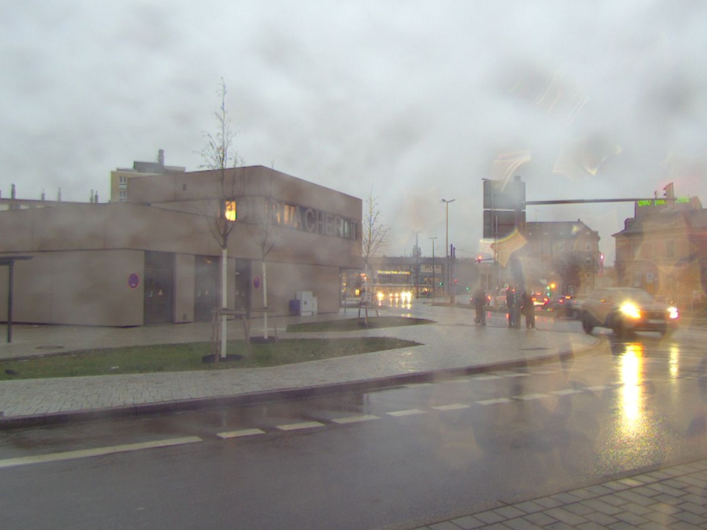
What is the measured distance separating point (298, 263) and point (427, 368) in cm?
2484

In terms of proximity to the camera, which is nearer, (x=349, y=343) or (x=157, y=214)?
(x=349, y=343)

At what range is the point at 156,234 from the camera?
2444 cm

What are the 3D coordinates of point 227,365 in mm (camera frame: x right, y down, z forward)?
(-2352, 1805, 11456)

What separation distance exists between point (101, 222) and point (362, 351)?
14306mm

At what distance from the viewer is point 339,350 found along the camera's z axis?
14.4 metres

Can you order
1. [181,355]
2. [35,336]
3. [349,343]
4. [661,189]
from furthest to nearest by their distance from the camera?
[661,189] → [35,336] → [349,343] → [181,355]

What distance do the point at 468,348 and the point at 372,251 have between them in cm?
1284

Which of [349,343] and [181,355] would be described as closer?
[181,355]

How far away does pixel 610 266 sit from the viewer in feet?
197

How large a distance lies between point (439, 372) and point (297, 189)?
83.7 feet

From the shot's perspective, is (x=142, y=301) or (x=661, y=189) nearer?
(x=142, y=301)

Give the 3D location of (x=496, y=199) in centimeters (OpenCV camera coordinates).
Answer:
(611, -267, 2616)

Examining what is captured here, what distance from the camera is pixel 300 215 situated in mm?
35578

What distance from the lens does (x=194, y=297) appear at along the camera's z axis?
2768cm

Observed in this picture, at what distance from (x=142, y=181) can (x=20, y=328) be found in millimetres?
15340

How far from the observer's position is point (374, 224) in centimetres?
2657

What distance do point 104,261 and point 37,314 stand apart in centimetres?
419

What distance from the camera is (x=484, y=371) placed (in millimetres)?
10469

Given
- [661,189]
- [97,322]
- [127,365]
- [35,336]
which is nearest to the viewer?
[127,365]

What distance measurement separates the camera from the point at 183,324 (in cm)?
2314

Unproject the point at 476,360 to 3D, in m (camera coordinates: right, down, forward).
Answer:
(2.29, 1.72, 11.43)

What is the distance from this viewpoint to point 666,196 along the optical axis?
28338mm
